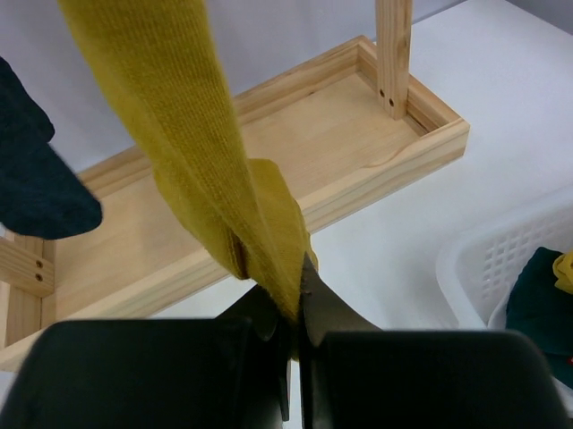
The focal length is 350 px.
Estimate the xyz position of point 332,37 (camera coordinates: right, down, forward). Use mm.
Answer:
(70, -302, 588)

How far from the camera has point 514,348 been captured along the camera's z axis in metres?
0.03

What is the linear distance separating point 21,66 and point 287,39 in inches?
14.90

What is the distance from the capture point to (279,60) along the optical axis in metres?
0.58

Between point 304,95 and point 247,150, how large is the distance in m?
0.13

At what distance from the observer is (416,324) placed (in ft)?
1.08

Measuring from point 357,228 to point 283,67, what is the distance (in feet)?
1.13

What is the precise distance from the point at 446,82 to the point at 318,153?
21.3 cm

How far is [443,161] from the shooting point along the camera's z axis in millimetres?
408

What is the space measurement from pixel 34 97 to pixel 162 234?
0.28 m

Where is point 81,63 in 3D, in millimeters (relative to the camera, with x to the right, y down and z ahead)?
(-291, -212, 482)

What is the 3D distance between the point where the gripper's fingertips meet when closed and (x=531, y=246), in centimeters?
22.9

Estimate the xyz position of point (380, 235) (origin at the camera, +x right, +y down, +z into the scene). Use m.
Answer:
(0.099, 0.023, 0.387)

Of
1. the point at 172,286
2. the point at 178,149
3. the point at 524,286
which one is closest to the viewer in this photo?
the point at 178,149

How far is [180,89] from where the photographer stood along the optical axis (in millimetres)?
59

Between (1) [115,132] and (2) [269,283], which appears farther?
(1) [115,132]

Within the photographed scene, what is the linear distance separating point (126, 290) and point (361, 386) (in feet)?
1.27

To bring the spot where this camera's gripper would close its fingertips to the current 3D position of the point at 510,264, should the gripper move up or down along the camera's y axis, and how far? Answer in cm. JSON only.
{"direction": "down", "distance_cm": 2.2}

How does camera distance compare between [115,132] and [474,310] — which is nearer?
[474,310]

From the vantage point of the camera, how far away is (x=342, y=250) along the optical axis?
0.39 metres

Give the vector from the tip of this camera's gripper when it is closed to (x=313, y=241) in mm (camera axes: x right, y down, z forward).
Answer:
(25, 11, 253)

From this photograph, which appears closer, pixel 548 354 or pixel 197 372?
pixel 197 372

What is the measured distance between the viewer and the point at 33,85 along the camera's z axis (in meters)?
0.48

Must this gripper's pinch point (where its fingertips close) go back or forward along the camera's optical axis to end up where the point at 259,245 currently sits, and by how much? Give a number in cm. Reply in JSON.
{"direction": "back", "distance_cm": 7.1}

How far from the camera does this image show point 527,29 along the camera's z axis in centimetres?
51.2

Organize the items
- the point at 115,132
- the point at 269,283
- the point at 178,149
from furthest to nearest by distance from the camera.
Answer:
1. the point at 115,132
2. the point at 269,283
3. the point at 178,149

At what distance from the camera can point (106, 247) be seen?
46.9 cm
